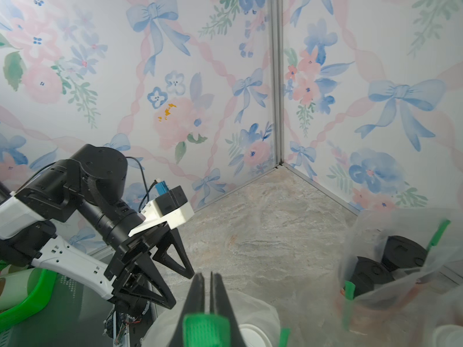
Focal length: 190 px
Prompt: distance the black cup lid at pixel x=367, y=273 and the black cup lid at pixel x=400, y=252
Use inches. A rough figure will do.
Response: roughly 3 in

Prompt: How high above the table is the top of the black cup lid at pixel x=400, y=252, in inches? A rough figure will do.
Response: roughly 8 in

